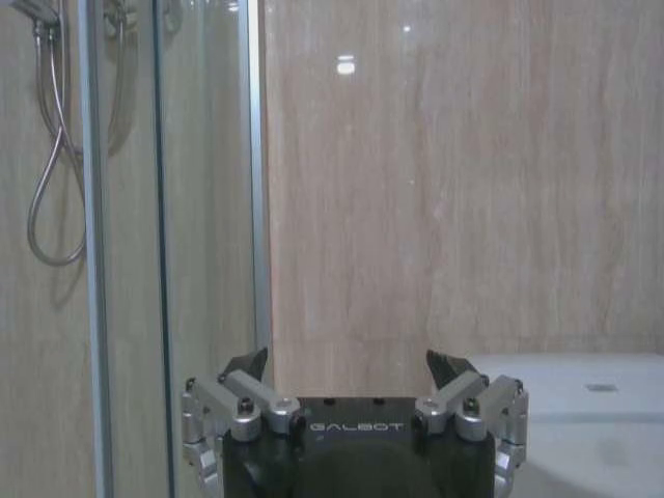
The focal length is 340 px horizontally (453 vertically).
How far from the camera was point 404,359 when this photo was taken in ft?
2.50

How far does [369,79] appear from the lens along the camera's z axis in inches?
30.66

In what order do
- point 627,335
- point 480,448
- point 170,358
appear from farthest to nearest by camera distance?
point 627,335 → point 170,358 → point 480,448

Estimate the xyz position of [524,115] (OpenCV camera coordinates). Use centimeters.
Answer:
(41.7, -23.3, 73.7)

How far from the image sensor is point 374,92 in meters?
0.78

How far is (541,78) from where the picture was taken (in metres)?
0.74

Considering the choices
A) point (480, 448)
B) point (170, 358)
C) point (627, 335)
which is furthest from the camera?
point (627, 335)

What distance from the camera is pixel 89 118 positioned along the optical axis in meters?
0.33

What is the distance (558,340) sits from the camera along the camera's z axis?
0.74 meters

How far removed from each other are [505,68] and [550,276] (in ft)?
1.19

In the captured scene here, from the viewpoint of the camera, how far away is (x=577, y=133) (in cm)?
73.2

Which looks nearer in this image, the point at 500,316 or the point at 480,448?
the point at 480,448

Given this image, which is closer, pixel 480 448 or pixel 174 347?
pixel 480 448

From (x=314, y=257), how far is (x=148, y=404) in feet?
1.42

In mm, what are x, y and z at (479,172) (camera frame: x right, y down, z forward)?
(321, -139, 746)

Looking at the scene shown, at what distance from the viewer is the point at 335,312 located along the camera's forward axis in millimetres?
773

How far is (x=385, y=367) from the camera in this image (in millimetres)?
764

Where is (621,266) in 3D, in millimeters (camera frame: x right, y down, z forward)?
(630, 16, 732)

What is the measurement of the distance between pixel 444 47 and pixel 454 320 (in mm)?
468

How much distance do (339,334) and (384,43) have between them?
1.698 ft

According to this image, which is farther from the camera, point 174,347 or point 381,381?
point 381,381

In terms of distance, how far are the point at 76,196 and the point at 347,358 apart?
0.71 m

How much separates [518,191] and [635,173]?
25.2cm
